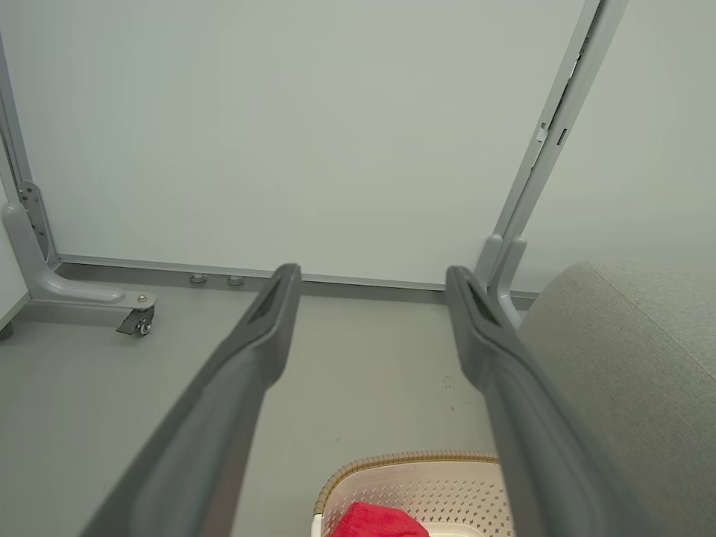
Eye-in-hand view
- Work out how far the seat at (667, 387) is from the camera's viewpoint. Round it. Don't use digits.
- Forty-four centimetres.
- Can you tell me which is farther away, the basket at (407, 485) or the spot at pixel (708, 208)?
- The spot at pixel (708, 208).
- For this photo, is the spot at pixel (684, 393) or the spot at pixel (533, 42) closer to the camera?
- The spot at pixel (684, 393).
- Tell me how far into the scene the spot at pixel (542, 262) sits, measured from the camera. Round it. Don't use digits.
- Ninety-six centimetres.
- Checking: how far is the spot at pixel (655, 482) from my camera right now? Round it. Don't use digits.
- Forty-three centimetres.
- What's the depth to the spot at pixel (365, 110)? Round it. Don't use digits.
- Seventy-two centimetres.
